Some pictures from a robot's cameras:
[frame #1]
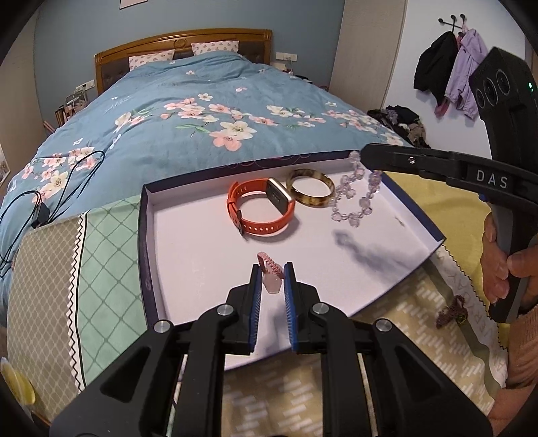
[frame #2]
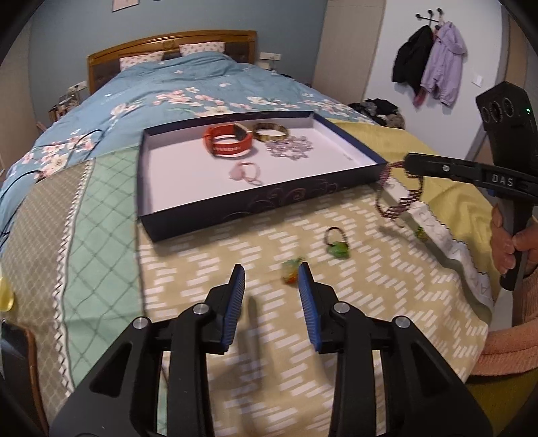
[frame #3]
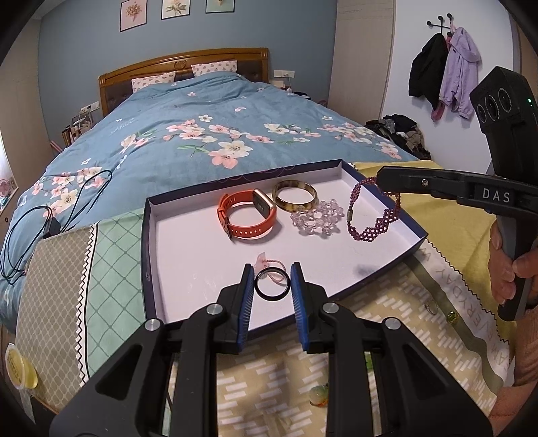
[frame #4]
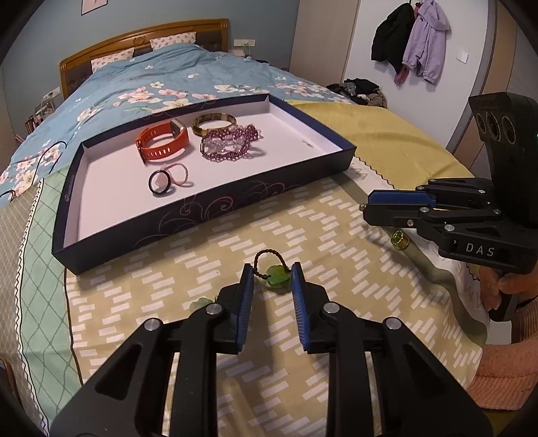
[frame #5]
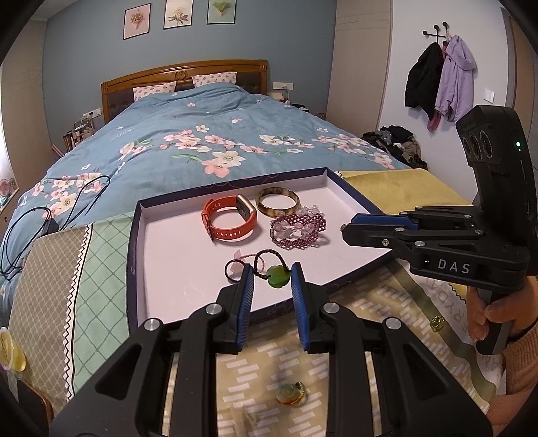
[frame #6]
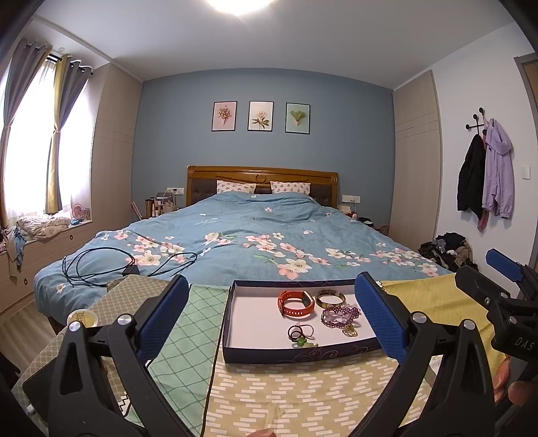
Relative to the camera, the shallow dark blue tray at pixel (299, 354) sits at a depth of 22 centimetres.
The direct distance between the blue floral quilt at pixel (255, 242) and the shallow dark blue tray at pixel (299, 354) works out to 64 centimetres.
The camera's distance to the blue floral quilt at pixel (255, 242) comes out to 85 centimetres.
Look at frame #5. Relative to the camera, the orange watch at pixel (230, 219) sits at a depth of 26 centimetres.
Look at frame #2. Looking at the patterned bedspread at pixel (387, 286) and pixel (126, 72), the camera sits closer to the patterned bedspread at pixel (387, 286).
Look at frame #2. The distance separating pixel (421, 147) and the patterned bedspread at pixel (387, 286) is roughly 48 centimetres.
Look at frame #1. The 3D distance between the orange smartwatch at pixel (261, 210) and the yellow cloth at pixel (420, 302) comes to 20 centimetres.
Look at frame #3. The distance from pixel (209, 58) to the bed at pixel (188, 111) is 130 centimetres.
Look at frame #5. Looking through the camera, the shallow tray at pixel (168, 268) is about 19 centimetres away.
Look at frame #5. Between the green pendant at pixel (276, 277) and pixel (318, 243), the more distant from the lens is pixel (318, 243).
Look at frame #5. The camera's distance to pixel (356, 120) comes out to 199 centimetres.
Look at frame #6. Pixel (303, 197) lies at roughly 212 centimetres from the camera.
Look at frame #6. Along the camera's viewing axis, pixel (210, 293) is 38 centimetres out.
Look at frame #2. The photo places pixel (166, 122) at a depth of 43 centimetres.
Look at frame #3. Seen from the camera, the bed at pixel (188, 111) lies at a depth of 80 centimetres.
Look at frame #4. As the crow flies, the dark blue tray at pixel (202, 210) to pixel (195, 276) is 5 centimetres.
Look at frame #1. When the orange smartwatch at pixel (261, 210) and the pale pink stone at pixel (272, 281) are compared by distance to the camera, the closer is the pale pink stone.
